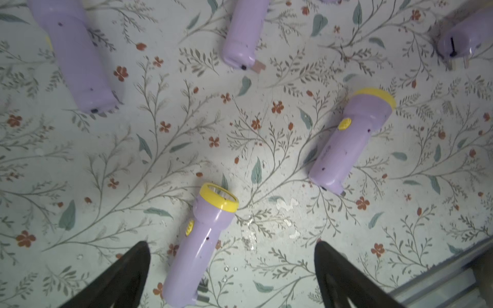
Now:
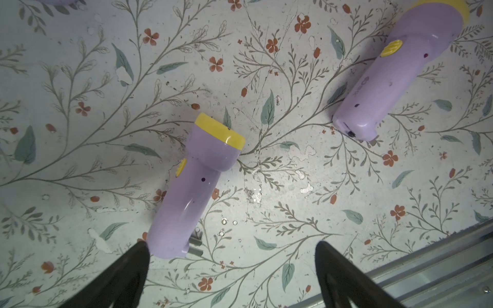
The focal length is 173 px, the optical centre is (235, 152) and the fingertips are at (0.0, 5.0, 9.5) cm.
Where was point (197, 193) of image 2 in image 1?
[203, 249]
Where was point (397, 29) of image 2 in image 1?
[348, 108]
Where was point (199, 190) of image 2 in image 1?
[204, 247]
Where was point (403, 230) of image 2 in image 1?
[385, 266]
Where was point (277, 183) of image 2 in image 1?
[269, 231]
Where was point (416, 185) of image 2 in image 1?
[390, 224]
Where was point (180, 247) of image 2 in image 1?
[190, 296]
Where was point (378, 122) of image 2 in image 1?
[346, 175]
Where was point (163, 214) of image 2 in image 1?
[176, 269]
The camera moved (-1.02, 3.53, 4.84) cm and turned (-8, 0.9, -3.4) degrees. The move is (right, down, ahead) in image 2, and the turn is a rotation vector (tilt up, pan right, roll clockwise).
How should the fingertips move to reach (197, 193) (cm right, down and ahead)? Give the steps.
Match in image 1: (203, 249)
Lens distortion: small, but non-square pixels can throw off triangulation
Estimated depth ≈ 14.5 cm
Right of the camera ≈ -3.1 cm
Down from the camera ≈ 3.2 cm
From the fingertips = (right, down, depth) − fingertips = (-3.1, 3.2, 14.5) − (0.0, 5.0, 9.5) = (-3.1, -1.8, 5.0) cm
Would the fingertips close on that exact spot? no
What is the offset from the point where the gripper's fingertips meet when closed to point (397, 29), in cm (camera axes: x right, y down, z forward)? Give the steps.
Match in image 1: (348, 108)
Lens distortion: small
Without the rotation = (348, 108) rotated by (8, -0.9, 3.4) degrees = (352, 89)
Shift in y = 89 − 29 = 60 px
Pixels from centre = 89 − 152 = -63 px
Depth = (focal length × move down − pixels from centre × move ahead) / shift = (173 × 3.53 − (-63) × 4.84) / 60 = (610.69 − (-304.92)) / 60 = 915.61 / 60 = 15.3 cm
Right of the camera ≈ 14.4 cm
Down from the camera ≈ -10.3 cm
From the fingertips = (right, down, depth) − fingertips = (14.4, -10.3, 15.3) − (0.0, 5.0, 9.5) = (14.4, -15.3, 5.8) cm
Would the fingertips close on that exact spot? no
